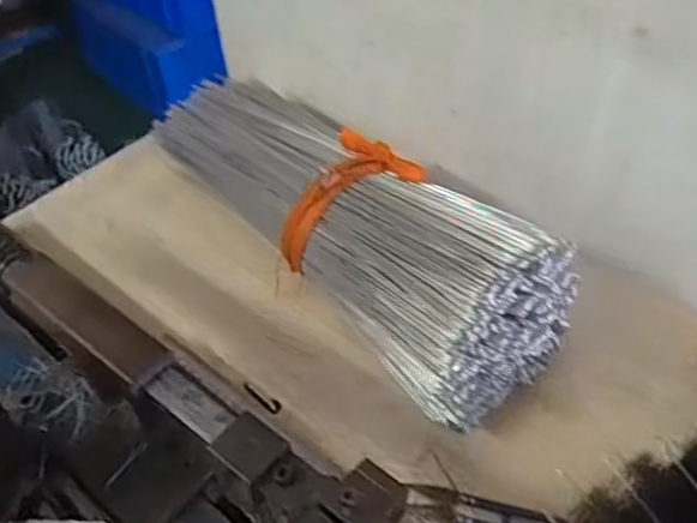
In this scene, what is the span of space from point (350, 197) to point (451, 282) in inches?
4.80

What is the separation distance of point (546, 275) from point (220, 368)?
0.273 meters

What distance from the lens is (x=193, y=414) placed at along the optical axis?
387mm

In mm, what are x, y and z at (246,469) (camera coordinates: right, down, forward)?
(-51, 103, 355)

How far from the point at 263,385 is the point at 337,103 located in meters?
0.359

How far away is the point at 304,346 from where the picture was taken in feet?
2.045

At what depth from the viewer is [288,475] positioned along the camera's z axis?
354 millimetres

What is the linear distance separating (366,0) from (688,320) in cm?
41.3

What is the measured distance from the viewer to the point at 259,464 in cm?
35.7

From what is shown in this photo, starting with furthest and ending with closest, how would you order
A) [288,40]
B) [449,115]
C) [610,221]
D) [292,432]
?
[288,40], [449,115], [610,221], [292,432]

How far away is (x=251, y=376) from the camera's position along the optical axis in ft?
1.961

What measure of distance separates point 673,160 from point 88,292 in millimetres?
438

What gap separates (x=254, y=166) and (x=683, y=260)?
39.2cm

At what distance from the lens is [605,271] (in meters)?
0.653

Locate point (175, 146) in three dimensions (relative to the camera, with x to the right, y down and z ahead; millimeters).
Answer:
(-187, -124, 775)

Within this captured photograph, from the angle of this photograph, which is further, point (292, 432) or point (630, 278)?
point (630, 278)

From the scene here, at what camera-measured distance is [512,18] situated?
578 mm

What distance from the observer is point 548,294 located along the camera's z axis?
549 millimetres

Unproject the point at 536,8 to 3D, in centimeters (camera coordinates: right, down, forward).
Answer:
(14.5, -19.5, 55.2)

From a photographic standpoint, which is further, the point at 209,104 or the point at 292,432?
the point at 209,104

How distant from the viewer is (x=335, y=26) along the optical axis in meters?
0.733

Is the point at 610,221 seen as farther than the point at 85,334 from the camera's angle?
Yes

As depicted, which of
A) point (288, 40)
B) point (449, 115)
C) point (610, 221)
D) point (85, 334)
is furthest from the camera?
point (288, 40)
